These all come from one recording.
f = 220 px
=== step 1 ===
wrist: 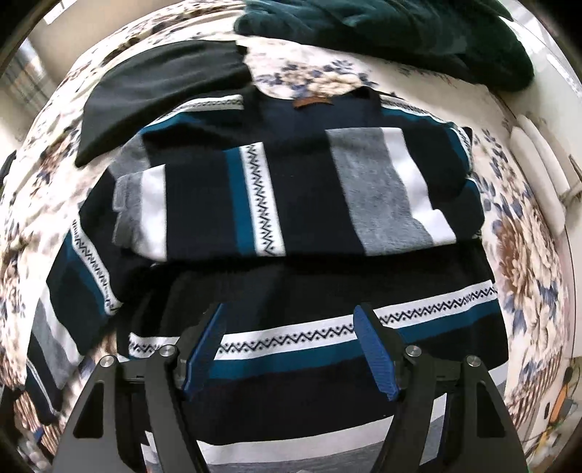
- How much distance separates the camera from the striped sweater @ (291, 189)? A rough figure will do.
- 223 millimeters
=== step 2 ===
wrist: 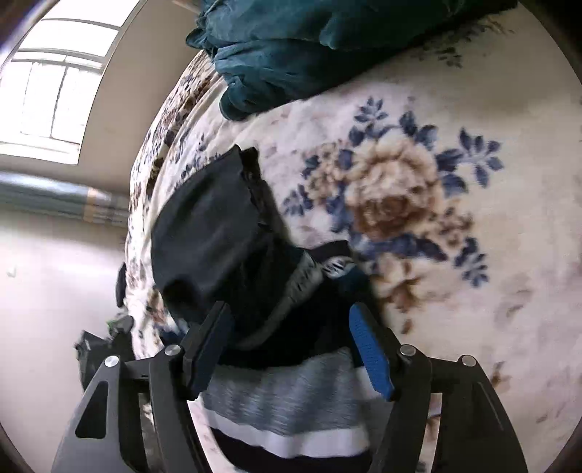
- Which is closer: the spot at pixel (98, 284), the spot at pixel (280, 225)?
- the spot at pixel (280, 225)
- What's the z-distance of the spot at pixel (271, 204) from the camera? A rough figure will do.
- 307 millimeters
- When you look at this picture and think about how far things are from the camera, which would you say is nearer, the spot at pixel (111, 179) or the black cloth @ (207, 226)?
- the black cloth @ (207, 226)
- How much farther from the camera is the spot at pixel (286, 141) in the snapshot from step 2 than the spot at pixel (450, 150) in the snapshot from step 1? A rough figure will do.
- 80 millimeters
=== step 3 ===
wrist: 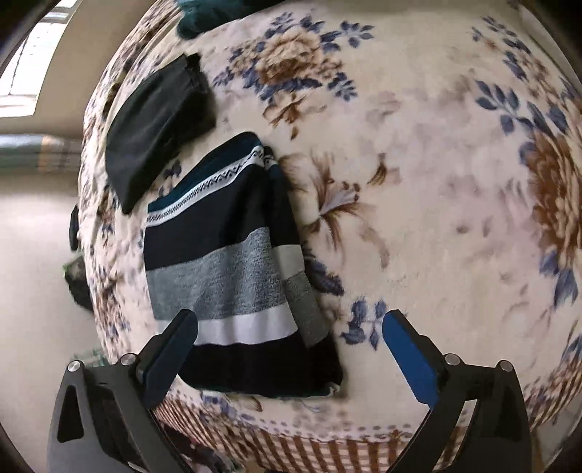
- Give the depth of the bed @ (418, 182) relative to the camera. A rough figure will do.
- 189 millimeters
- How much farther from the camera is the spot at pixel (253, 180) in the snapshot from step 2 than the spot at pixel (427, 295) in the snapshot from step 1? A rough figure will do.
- 105 millimeters
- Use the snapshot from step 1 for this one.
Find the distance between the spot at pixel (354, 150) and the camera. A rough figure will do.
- 233 millimeters
